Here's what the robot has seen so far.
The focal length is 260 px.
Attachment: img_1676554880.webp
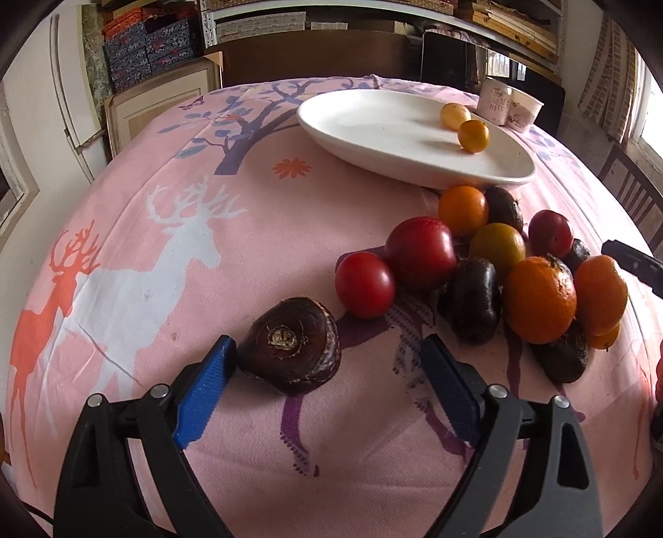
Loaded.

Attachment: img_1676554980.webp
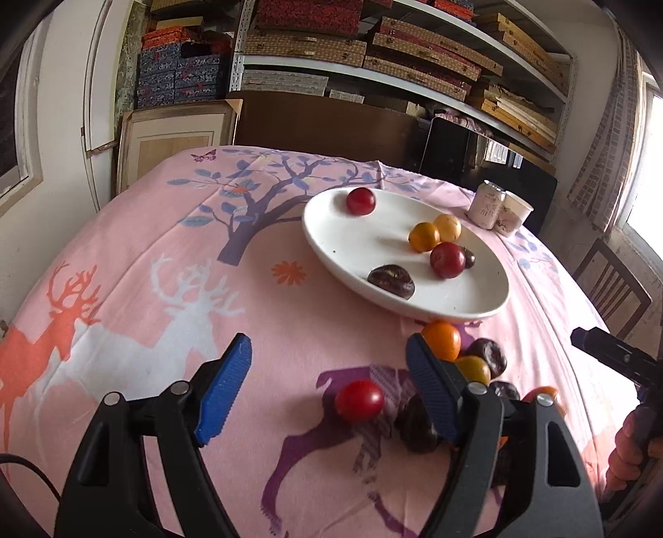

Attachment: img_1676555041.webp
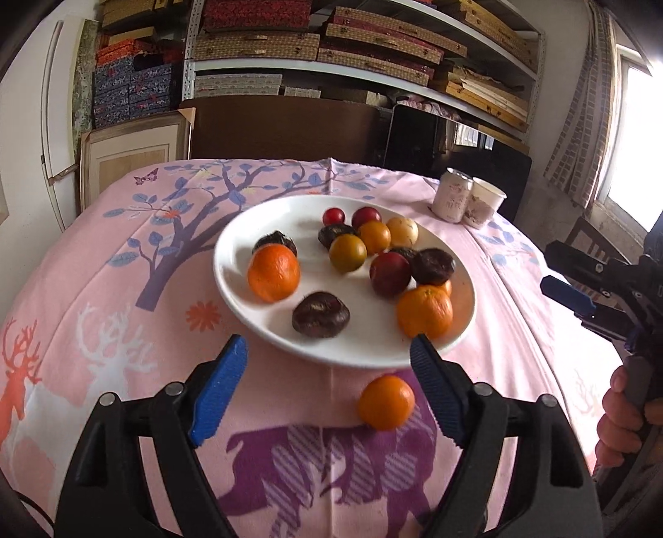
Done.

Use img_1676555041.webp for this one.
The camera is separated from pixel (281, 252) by 7.7 inches.
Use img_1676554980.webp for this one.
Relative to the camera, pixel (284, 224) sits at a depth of 11.9 inches.
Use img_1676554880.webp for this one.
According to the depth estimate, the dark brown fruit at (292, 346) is 3.8 inches from the camera.
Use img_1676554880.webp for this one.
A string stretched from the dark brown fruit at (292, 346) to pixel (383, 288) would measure 1.9 inches.
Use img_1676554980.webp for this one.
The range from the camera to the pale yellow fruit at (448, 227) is 12.9 inches.
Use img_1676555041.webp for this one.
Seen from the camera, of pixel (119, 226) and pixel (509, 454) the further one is pixel (119, 226).
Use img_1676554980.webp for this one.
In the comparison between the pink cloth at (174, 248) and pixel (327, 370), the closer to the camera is pixel (327, 370).
